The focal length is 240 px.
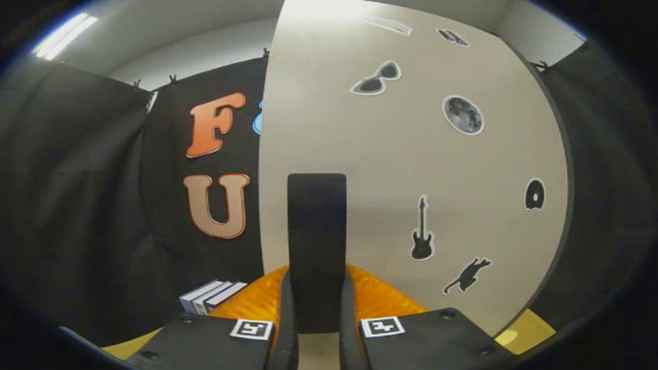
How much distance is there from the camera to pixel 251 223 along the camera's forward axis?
83.1 cm

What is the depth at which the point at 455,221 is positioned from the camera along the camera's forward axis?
17.0 cm

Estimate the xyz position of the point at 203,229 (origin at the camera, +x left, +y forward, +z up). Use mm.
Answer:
(509, 855, -209)

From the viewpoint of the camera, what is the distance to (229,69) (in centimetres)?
84.9

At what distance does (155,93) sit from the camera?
892mm

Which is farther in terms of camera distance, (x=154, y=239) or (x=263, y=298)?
(x=154, y=239)

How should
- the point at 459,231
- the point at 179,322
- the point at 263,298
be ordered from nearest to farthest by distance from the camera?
the point at 179,322 → the point at 263,298 → the point at 459,231

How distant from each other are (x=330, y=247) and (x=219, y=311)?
0.215ft

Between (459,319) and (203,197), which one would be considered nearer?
(459,319)

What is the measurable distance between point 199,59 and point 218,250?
1.306 meters

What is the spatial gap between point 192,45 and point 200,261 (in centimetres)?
155.7

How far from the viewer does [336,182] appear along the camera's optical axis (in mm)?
118

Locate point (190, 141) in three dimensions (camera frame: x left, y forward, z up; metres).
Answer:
(0.584, 0.862, 0.217)

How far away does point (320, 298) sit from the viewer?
115 mm

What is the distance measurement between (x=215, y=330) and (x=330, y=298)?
0.226ft

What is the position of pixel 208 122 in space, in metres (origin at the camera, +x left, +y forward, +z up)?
(0.492, 0.851, 0.299)

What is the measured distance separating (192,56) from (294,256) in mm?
1677

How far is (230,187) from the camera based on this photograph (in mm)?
838

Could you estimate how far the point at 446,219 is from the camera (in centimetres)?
17.0

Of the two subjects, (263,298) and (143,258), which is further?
(143,258)

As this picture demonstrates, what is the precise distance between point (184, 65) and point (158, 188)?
0.972 m

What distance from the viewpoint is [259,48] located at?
1.090m

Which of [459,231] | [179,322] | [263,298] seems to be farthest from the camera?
[459,231]
